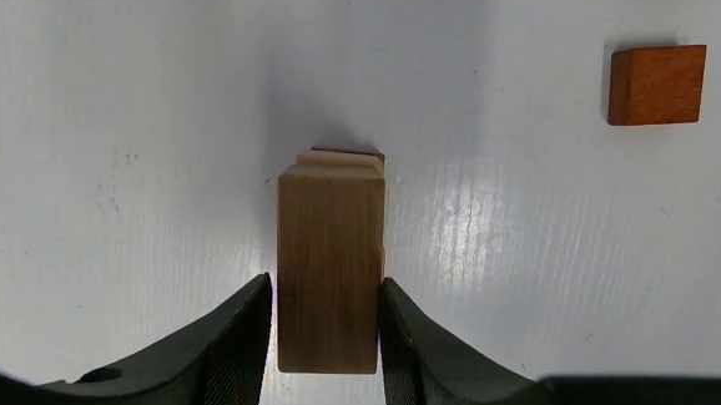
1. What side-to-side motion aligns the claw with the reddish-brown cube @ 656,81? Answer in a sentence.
The lateral offset of the reddish-brown cube @ 656,81 from the gripper fingertips is 12.7 cm to the right.
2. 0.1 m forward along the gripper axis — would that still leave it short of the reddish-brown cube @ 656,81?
no
